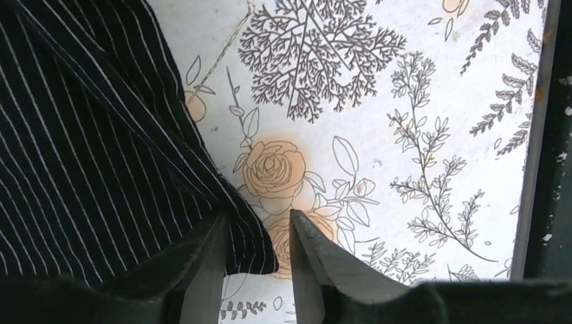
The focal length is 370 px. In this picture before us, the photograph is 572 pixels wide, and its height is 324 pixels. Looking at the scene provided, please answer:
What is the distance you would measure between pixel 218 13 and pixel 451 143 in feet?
0.364

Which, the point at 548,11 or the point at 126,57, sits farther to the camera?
the point at 548,11

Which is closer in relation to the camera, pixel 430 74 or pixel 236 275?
pixel 430 74

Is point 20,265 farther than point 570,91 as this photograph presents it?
No

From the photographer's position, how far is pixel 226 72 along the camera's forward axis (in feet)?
0.433

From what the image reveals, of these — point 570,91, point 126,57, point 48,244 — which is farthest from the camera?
point 570,91

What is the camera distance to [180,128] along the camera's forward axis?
0.446 feet

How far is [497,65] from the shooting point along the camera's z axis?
6.04 inches

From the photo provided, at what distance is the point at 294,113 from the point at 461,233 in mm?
111

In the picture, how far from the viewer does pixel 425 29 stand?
0.462 ft

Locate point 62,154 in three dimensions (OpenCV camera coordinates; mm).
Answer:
(-81, -3, 130)

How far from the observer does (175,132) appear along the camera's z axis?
13.5cm

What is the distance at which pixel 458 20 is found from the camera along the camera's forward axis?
142 mm

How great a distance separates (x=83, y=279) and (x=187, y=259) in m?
0.094

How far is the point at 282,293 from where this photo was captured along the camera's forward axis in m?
0.184

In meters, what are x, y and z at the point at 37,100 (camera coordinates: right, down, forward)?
(-0.084, -0.021, 0.121)

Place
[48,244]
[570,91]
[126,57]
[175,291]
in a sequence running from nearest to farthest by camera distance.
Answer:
[175,291] < [126,57] < [48,244] < [570,91]

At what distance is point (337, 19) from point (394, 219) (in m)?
0.095

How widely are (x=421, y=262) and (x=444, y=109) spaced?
0.082 m

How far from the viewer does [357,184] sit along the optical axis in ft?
0.540

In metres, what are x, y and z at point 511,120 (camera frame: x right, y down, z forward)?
(0.097, -0.018, 0.166)

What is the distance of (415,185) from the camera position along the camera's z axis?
0.171 m

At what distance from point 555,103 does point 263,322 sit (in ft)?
0.556
